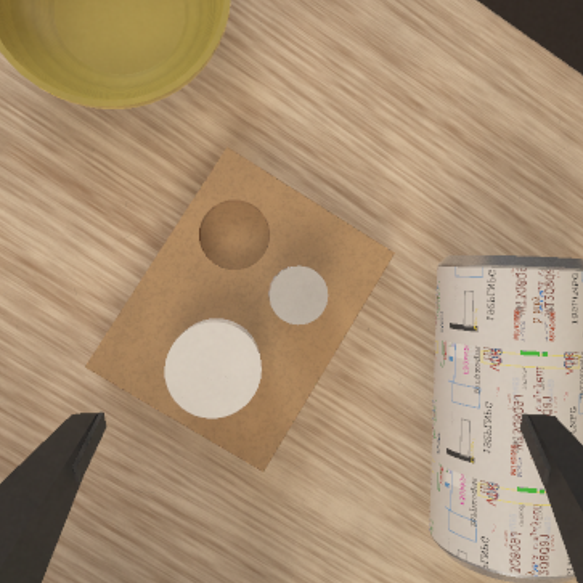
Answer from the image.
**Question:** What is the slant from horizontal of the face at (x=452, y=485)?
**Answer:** 67 degrees.

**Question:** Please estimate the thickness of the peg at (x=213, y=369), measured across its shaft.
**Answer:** 38 millimetres.

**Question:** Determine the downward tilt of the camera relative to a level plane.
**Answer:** 86 degrees.

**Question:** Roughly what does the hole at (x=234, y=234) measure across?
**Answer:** 31 millimetres.

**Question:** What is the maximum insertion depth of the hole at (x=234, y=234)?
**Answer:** 8 millimetres.

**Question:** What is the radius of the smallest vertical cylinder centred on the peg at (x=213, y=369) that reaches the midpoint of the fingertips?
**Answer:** 29 millimetres.

